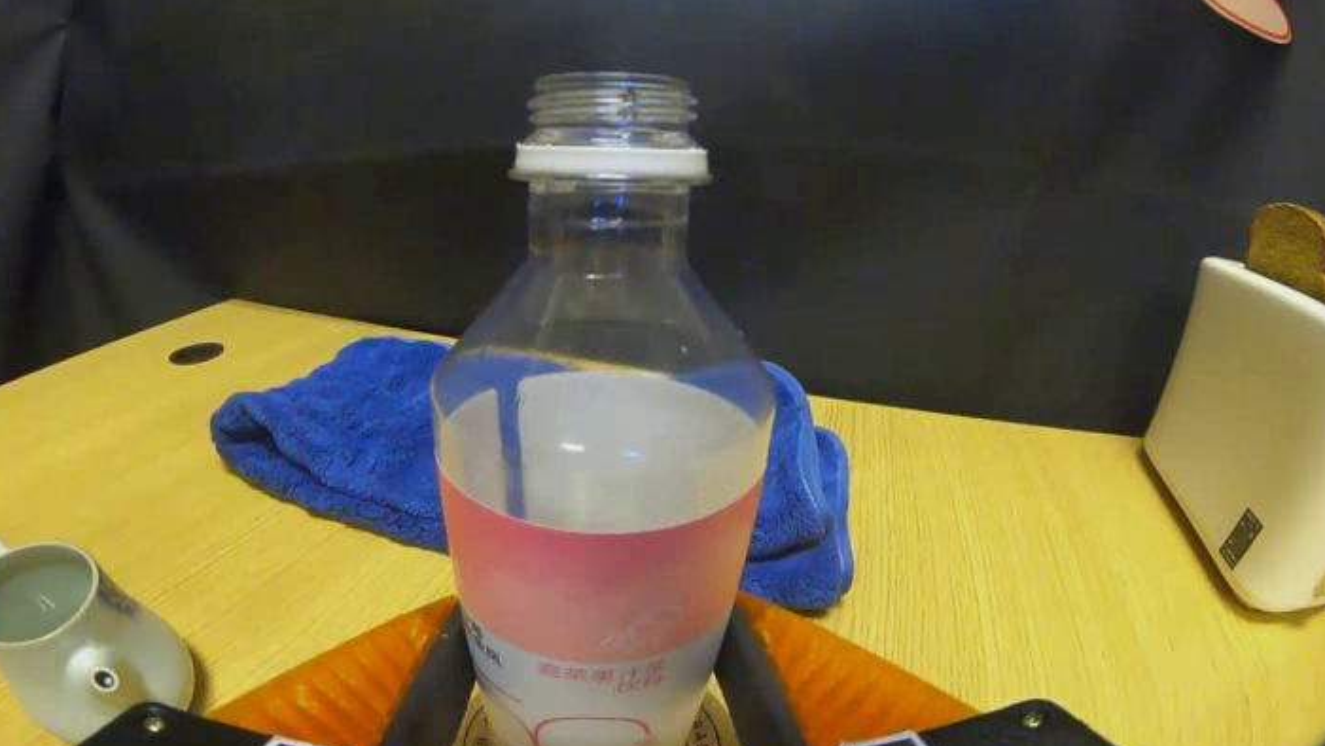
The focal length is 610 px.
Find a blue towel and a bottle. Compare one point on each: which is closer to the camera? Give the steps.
Blue towel: at (328, 434), depth ≈ 30.8 cm
Bottle: at (606, 402), depth ≈ 8.7 cm
Comparison: 8.7 < 30.8
Closer: bottle
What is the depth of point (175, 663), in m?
0.157
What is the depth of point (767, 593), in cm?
21.9
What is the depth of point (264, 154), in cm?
53.1
